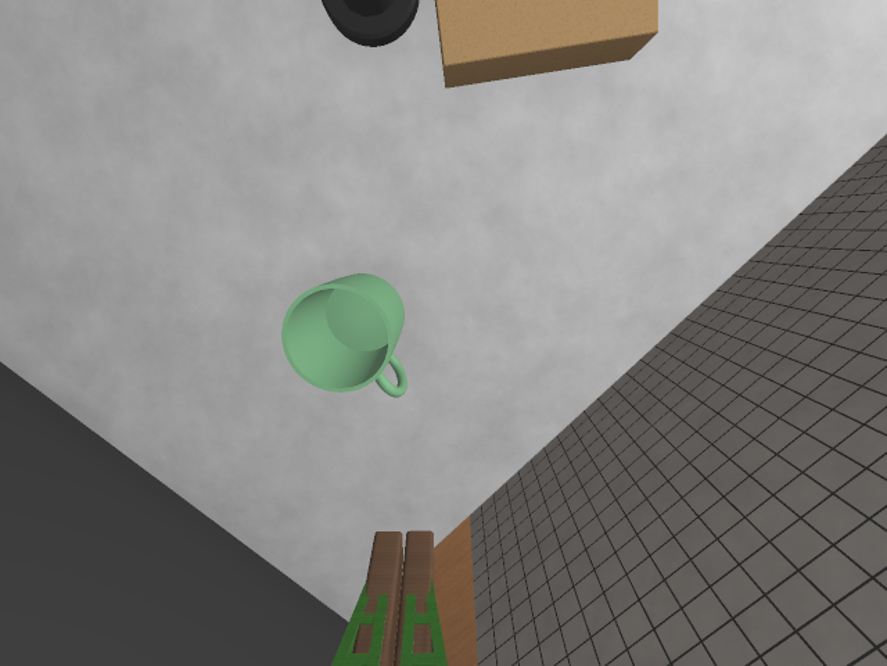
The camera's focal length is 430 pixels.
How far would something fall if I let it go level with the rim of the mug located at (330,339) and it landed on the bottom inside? 11 centimeters
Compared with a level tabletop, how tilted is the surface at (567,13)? 0°
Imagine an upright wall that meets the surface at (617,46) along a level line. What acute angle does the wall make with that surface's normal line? 90°
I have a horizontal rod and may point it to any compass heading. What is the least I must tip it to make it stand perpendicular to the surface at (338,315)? 90°
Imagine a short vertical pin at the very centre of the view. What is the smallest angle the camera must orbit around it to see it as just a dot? 13°
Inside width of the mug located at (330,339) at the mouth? 9 centimeters
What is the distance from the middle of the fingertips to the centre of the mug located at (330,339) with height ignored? 9 centimeters
